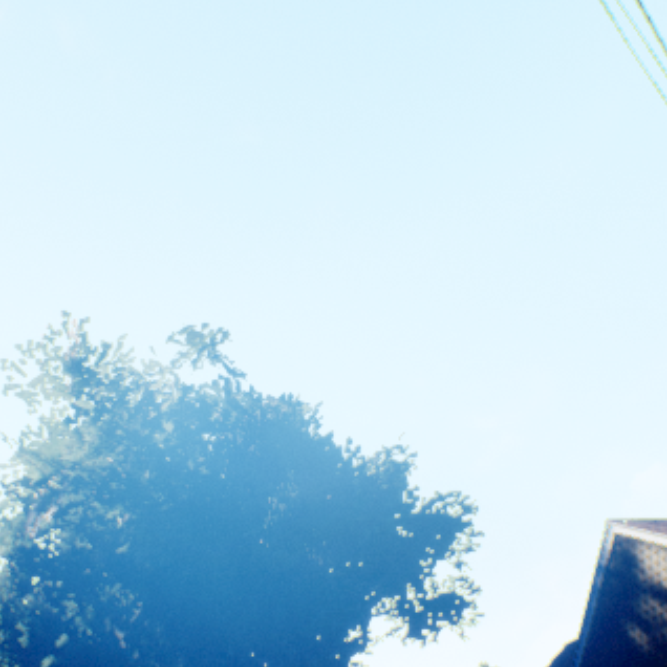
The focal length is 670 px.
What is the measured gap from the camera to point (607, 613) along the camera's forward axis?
23585 millimetres

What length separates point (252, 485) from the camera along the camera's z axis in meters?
33.6

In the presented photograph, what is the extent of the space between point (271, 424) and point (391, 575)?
1129 centimetres

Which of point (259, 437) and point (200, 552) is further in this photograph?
point (259, 437)

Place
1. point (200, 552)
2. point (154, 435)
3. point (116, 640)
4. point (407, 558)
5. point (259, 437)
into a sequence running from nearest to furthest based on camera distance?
point (116, 640) < point (200, 552) < point (154, 435) < point (259, 437) < point (407, 558)

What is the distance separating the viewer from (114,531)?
26.6 meters

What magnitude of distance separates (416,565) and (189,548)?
1373 centimetres

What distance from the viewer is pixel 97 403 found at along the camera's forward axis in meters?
31.8

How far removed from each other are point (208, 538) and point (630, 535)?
18887 millimetres

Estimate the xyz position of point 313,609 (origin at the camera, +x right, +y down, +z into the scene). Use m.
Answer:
(-1.23, 15.57, 35.79)

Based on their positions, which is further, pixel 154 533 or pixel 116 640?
pixel 154 533

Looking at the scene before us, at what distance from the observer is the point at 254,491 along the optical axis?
3178 cm

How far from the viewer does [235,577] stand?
114ft

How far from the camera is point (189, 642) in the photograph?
28184 millimetres

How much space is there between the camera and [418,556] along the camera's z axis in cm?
3855

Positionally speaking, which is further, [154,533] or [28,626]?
[154,533]

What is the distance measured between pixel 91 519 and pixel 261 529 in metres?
10.0

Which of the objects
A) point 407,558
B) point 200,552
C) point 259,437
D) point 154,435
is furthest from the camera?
point 407,558

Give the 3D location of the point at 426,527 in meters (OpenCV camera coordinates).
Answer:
(5.24, 11.68, 38.95)

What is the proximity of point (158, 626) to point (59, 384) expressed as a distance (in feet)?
41.5

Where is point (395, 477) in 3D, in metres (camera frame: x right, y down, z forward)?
(3.52, 9.08, 40.50)

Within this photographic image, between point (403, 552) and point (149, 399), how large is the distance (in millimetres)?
18487
